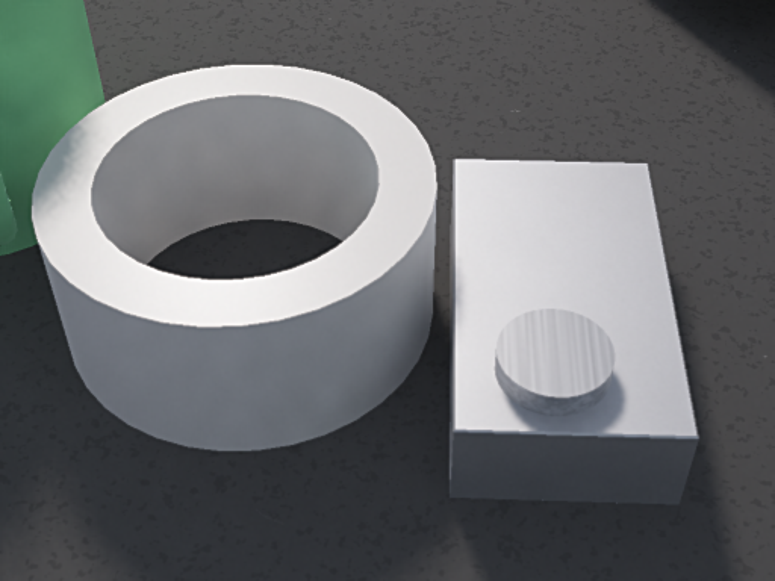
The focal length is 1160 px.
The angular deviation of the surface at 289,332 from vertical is 0°.
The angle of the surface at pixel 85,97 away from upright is 0°.
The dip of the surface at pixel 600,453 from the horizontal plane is 90°.
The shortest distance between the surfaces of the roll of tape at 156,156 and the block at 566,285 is 0.5 centimetres.
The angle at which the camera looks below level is 45°.
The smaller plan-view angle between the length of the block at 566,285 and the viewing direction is 3°.
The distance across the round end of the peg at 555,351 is 2.9 centimetres.
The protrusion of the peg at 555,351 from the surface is 0.7 centimetres.
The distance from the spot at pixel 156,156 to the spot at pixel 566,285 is 12.3 centimetres.
